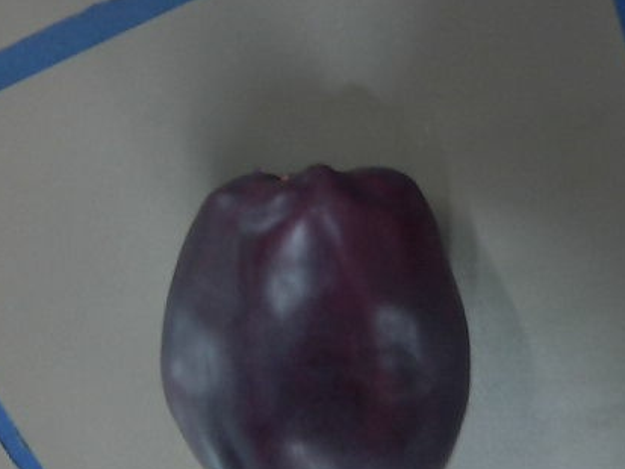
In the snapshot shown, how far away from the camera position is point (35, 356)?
240 mm

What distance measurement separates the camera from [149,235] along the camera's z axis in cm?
21.7

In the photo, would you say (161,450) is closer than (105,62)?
No

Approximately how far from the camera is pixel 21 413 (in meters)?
0.249

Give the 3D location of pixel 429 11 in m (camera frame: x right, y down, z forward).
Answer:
(0.030, -0.058, 0.180)

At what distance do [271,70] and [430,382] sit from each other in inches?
3.71

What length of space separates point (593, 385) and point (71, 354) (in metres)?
0.166

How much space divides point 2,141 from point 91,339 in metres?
0.067

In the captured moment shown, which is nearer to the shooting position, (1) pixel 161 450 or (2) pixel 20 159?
(2) pixel 20 159

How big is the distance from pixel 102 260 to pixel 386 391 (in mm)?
111

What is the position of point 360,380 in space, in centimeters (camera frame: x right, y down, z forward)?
(1.0, 3.1, 15.0)

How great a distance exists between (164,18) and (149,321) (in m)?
0.093

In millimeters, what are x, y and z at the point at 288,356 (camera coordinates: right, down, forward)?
(-5, 26, 152)

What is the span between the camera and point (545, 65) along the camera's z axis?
0.585 feet

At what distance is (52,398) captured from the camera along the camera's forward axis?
0.244 meters

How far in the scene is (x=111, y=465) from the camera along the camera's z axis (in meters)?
0.250

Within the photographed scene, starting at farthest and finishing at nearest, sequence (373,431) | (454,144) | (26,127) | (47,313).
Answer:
1. (47,313)
2. (26,127)
3. (454,144)
4. (373,431)

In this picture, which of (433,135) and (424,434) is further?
(433,135)

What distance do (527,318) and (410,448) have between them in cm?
6.8

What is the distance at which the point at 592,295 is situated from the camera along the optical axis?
196 millimetres

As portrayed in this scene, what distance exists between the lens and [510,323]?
204mm

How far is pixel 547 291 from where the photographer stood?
19.9cm

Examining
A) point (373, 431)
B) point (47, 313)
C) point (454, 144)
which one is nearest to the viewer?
point (373, 431)
